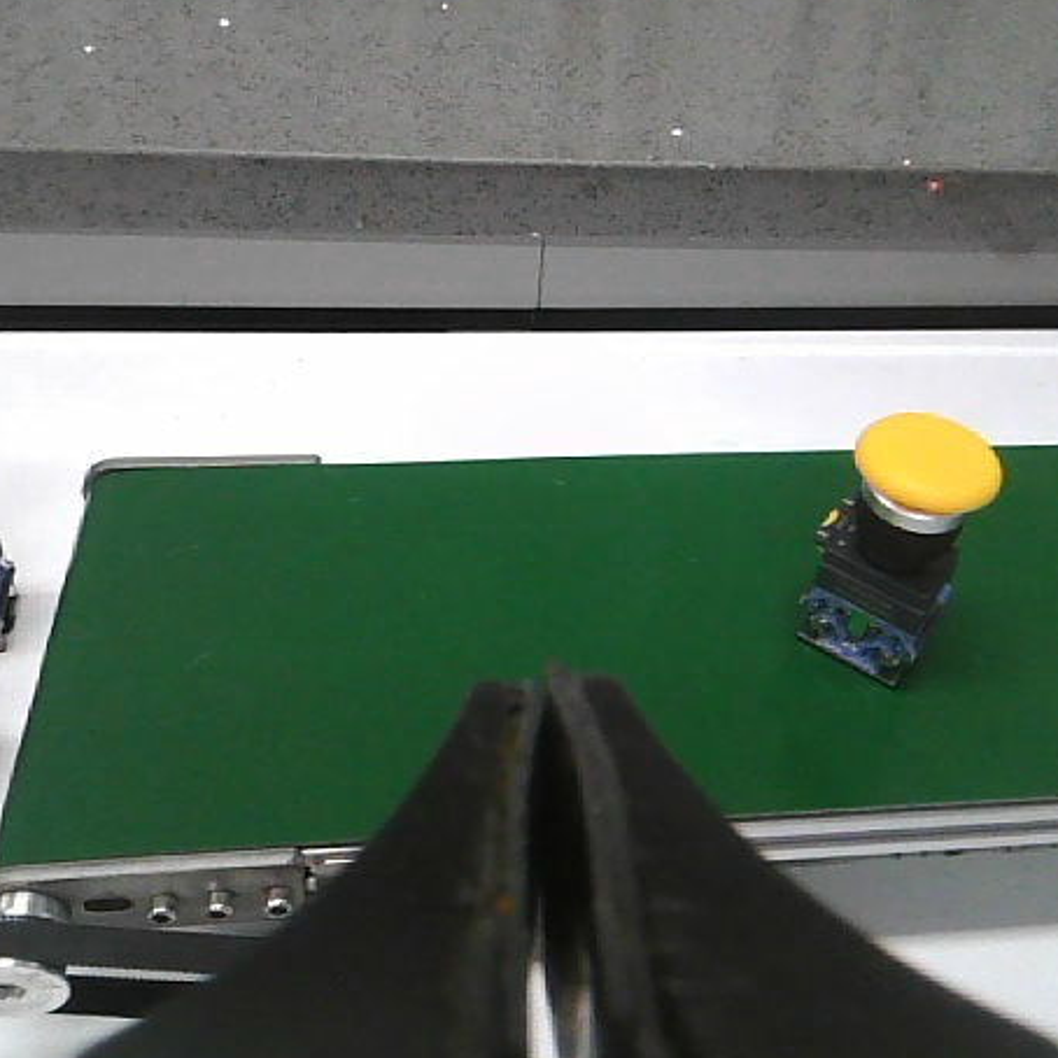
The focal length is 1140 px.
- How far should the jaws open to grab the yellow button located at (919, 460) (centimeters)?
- 3.7 cm
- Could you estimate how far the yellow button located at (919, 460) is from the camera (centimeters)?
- About 31.1 cm.
